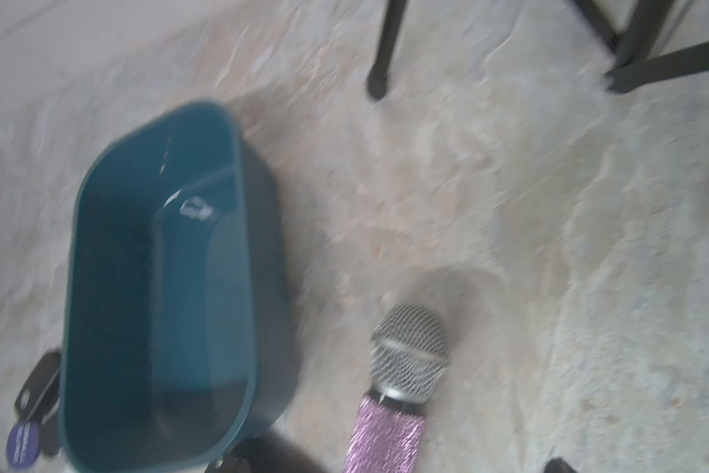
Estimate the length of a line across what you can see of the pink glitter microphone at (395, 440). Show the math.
Actual size ≈ 4.0 cm
Edge pixels: (353, 430), (419, 446)
Size in the image = √((419 - 353)² + (446 - 430)²) = 68 px
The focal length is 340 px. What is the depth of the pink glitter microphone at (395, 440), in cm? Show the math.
Depth = focal length × actual size / size in the image = 340 × 4.0 / 68 = 20.0 cm
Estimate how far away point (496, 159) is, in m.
0.251
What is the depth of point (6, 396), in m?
0.372
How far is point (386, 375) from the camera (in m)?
0.197
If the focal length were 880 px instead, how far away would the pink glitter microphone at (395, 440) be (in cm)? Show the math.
Depth = focal length × actual size / size in the image = 880 × 4.0 / 68 = 51.8 cm
